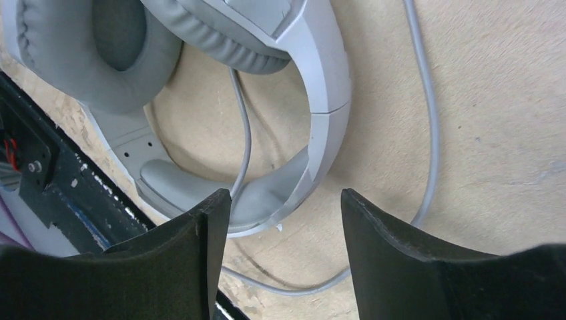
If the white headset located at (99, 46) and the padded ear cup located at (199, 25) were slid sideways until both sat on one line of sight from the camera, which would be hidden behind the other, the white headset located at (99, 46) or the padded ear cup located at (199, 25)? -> the white headset
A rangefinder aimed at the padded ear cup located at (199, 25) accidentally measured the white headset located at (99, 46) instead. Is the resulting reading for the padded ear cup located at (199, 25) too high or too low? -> too high
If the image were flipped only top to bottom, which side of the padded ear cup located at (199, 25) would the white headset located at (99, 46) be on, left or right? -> left
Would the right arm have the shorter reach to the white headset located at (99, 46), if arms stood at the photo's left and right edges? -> no
